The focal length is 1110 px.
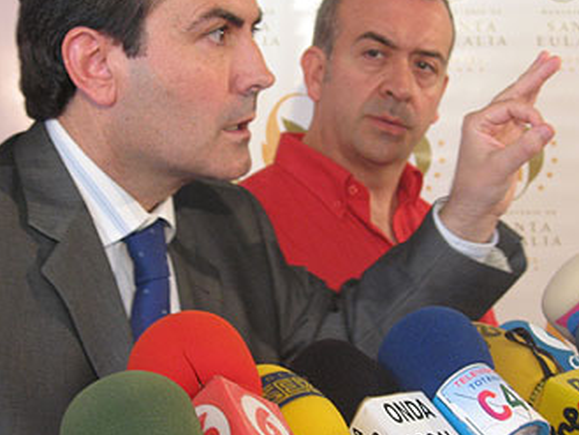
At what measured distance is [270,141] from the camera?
10.7 ft

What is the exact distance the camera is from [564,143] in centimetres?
339

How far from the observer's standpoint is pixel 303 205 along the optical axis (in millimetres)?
2804

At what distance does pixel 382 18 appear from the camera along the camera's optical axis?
2.93 m

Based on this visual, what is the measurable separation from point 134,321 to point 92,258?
12 cm

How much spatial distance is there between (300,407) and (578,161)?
2514 millimetres

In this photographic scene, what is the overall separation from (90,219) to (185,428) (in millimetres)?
757

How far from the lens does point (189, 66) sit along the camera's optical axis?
1650 mm

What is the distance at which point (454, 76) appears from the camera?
10.9 feet

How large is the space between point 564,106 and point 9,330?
2326mm

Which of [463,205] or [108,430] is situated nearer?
[108,430]

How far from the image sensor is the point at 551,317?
1646 mm

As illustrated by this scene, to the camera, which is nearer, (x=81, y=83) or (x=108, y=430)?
(x=108, y=430)

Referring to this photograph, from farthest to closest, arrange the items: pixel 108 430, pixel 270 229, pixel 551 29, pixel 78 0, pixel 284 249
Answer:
pixel 551 29, pixel 284 249, pixel 270 229, pixel 78 0, pixel 108 430

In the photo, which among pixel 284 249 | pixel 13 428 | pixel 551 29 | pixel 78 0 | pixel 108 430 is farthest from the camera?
pixel 551 29

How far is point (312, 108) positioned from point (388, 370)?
84.2 inches

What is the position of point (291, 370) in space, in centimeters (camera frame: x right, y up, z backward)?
(0, -17, -125)

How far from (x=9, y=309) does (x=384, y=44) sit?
170 centimetres

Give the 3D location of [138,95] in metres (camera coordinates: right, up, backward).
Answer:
(-0.22, 0.18, -1.65)

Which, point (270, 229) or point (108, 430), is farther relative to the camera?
point (270, 229)

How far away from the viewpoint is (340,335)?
1.87 meters

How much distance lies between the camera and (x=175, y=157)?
1654 mm

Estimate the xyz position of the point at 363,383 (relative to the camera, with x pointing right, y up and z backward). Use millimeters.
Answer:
(79, -177, -1181)
